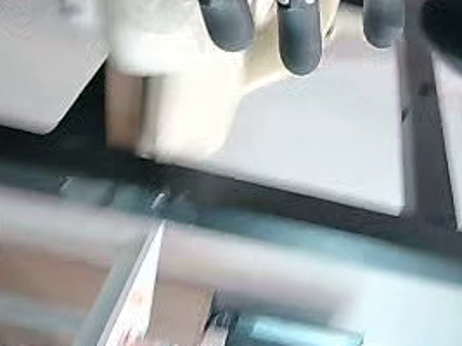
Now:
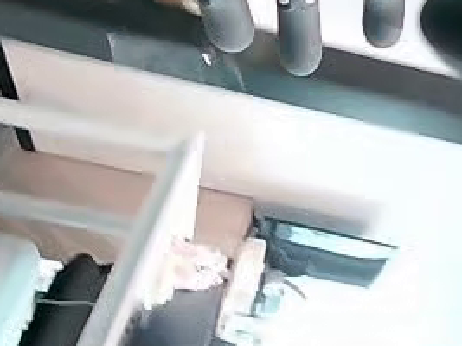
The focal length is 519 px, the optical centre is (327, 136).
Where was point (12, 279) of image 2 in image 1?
out of view
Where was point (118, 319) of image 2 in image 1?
out of view
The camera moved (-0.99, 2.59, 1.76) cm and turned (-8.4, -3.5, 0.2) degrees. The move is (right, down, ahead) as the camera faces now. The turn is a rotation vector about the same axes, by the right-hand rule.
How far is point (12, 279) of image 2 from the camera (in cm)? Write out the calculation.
Same point in image 1: out of view, so can't triangulate
Depth by eye ≈ 98.4 cm
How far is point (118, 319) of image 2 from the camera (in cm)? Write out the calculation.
Same point in image 1: out of view, so can't triangulate
Depth by eye ≈ 81.3 cm
